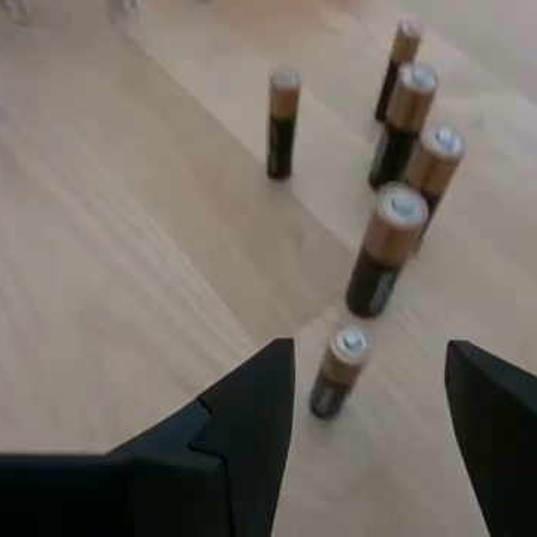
1. Suppose the image is mirrored across its vertical midline. Is the copper-topped dark battery at (400, 214) then left or right of centre? Answer in JSON.
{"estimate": "left"}
2. After rotating the photo 90 degrees clockwise, is the copper-dark battery at (284, 81) higher or lower than the copper-topped dark battery at (400, 214)? Answer in JSON.
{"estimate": "higher"}
